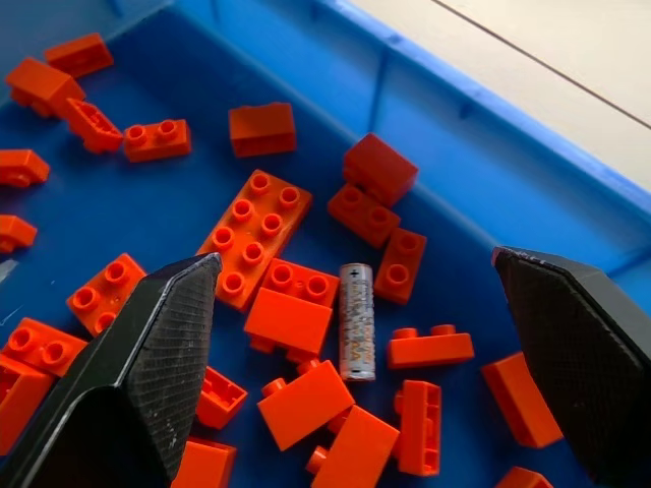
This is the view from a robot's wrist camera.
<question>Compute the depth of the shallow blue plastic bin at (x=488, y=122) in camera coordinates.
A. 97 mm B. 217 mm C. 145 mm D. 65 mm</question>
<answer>C</answer>
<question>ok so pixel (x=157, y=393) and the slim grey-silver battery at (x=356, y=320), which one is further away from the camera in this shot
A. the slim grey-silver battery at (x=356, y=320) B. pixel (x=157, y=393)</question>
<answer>A</answer>
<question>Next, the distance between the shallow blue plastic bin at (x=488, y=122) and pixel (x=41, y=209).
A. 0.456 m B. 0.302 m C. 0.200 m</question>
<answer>C</answer>
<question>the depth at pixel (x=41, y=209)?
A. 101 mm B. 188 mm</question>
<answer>B</answer>
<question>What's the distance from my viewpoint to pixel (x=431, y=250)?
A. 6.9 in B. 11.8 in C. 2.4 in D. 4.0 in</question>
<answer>A</answer>
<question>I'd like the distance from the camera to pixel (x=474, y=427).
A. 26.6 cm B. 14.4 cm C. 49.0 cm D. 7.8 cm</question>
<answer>B</answer>
